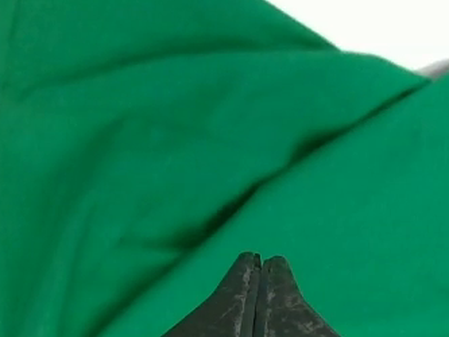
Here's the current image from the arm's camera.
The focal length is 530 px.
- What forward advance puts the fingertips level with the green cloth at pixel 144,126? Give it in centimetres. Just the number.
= 7.2
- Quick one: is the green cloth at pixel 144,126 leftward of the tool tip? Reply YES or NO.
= YES
